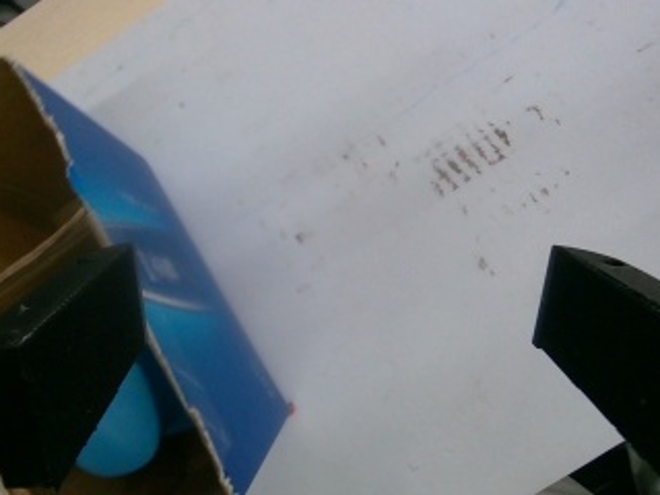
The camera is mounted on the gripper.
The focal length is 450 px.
- the box at (168, 300) to point (590, 244) dist (cm): 31.2
- camera range to point (590, 244) (cm): 35.7
- the box at (168, 300)-to-point (359, 273) depth gap (cm): 12.4
